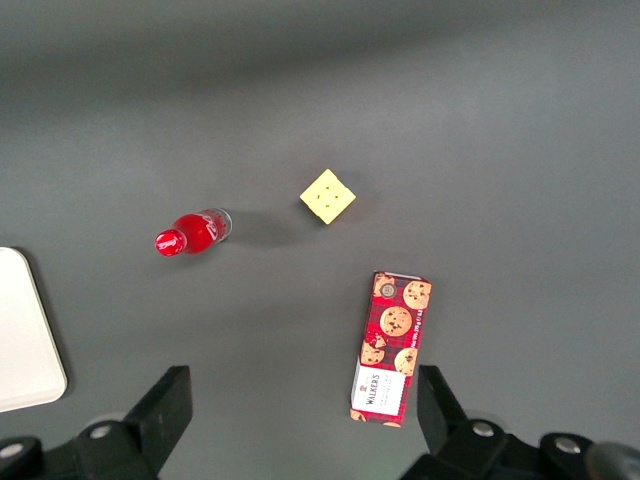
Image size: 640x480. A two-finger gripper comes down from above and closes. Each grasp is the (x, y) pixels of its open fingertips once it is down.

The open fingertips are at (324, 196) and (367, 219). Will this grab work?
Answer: No

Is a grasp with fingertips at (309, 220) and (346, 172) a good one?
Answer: Yes

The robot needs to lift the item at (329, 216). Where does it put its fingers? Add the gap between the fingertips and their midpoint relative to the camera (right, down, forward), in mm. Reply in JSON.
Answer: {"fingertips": [[308, 214], [345, 177]], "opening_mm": 77, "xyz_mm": [4, -65, 572]}

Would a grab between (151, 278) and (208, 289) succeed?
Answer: No

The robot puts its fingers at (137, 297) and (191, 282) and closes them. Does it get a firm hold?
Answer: No

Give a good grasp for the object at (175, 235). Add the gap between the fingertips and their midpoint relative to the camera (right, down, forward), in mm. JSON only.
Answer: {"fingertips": [[174, 217], [192, 257]], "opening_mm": 50, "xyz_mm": [-166, -3, 452]}

